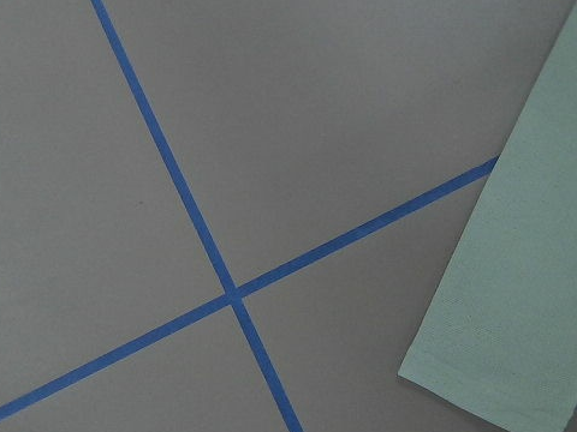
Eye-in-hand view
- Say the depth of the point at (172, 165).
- 0.496 m
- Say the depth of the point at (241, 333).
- 0.456 m
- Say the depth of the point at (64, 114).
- 0.516 m
